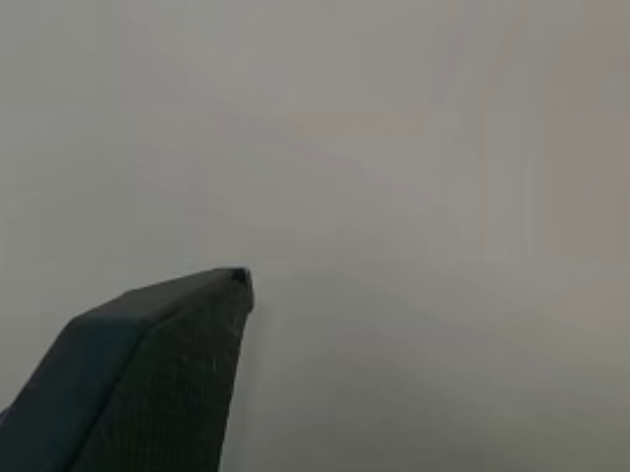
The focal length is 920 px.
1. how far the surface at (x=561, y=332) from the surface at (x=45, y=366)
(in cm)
7 cm
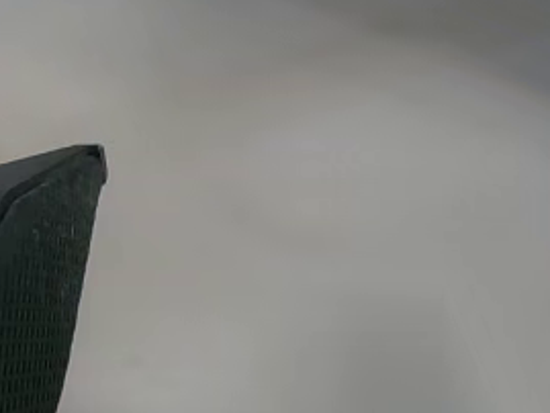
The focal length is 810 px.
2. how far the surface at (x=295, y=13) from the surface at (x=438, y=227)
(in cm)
9 cm
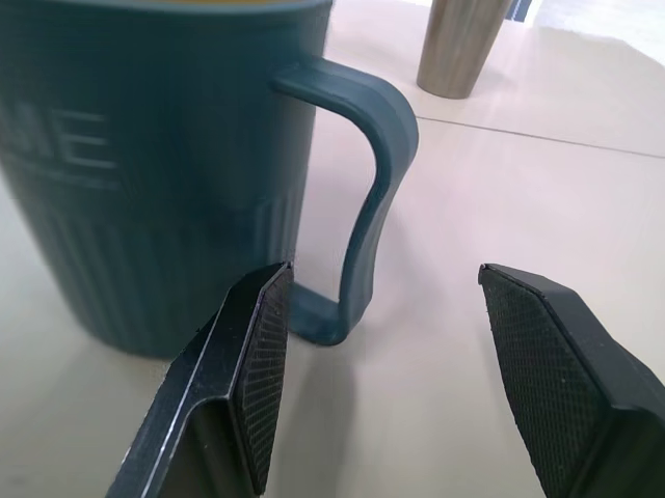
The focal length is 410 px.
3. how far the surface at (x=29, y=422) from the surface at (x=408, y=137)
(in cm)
11 cm
